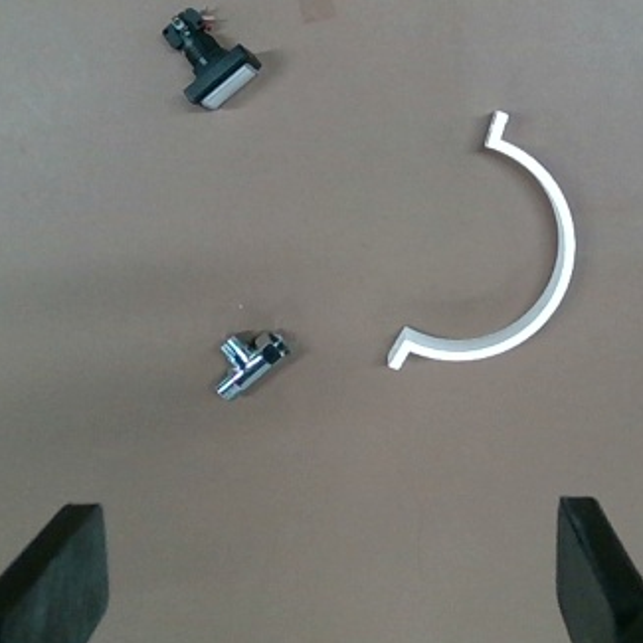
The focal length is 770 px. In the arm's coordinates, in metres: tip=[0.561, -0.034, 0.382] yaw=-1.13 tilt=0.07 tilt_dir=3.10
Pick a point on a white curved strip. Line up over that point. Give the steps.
White curved strip: at (414, 343)
Going straight down, the gripper lands at: (386, 235)
Offset right in the image ≈ 0.019 m
Offset up in the image ≈ -0.074 m
Image right, in the arm's axes = (cos(yaw), sin(yaw)) = (cos(-1.13), sin(-1.13)) = (0.427, -0.904)
Image up, in the arm's axes = (-sin(yaw), cos(yaw)) = (0.904, 0.427)
Move = offset right · image right + offset up · image up = 0.019 · (0.427, -0.904) + (-0.074) · (0.904, 0.427) = (-0.059, -0.049) m
Target = tip + move = (0.561, -0.034) + (-0.059, -0.049) = (0.502, -0.083) m
Length of the move = √((-0.059)² + (-0.049)²) = 0.077 m
Lined up to begin with (within 0.02 m)? 0.077 ≥ 0.02, so no
